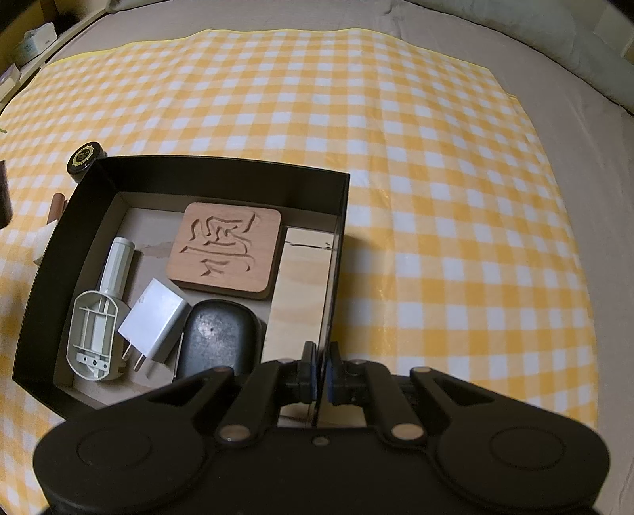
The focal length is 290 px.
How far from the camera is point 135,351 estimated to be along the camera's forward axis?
0.180m

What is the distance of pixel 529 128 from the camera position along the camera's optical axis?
0.326 metres

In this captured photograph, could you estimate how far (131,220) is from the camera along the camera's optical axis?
0.718ft

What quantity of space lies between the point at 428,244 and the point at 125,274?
24.5cm

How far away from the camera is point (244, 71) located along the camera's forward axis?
312mm

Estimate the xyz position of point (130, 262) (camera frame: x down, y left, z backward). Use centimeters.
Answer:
(-1.0, 15.5, -19.9)

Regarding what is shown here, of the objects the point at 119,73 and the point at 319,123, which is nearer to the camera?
the point at 319,123

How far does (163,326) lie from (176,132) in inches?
8.63

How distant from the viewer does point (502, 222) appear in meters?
0.248

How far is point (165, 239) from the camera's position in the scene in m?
0.214

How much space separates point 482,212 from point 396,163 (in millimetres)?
95

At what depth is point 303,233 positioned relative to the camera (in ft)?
0.670

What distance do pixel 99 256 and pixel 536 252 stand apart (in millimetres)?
402

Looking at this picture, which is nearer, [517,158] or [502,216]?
[502,216]

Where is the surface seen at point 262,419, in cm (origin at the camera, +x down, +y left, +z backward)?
(3.3, 1.4, -6.1)

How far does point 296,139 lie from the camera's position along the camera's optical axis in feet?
0.864

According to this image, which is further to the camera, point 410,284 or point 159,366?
point 410,284

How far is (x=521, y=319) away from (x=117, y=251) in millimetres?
337

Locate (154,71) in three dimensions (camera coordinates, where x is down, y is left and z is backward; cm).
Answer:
(-31.3, 26.0, -31.5)

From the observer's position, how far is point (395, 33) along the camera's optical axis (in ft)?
1.288

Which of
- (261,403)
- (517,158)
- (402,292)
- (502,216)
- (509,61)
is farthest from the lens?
(509,61)

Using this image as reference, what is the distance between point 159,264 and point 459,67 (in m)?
0.510

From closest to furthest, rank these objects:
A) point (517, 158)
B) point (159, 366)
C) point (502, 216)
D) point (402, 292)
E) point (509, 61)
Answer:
point (159, 366)
point (402, 292)
point (502, 216)
point (517, 158)
point (509, 61)
